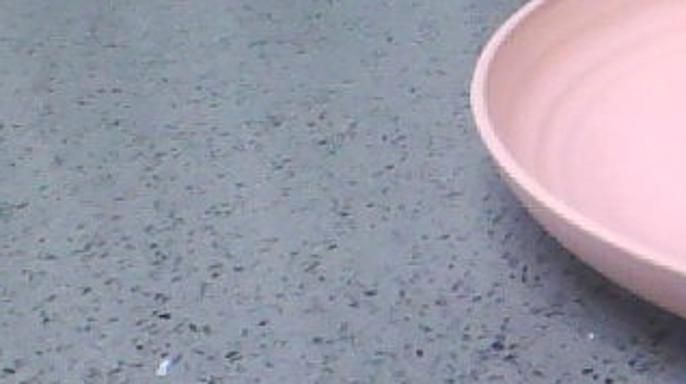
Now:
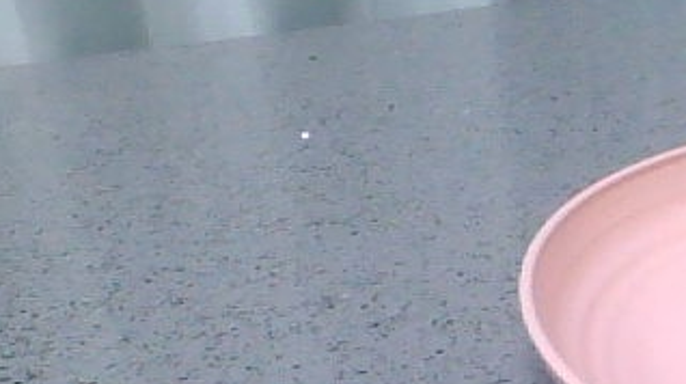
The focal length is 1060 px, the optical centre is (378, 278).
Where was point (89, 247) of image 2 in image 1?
[19, 70]
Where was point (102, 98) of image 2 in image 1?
out of view
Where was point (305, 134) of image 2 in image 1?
out of view
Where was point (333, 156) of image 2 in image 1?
out of view
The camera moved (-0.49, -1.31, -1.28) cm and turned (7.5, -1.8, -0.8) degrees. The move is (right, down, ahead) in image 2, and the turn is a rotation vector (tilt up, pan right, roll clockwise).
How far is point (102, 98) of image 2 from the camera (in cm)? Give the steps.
In image 1: out of view, so can't triangulate
Depth by eye ≈ 57.5 cm
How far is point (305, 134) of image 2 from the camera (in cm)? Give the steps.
In image 1: out of view, so can't triangulate
Depth by eye ≈ 48.5 cm
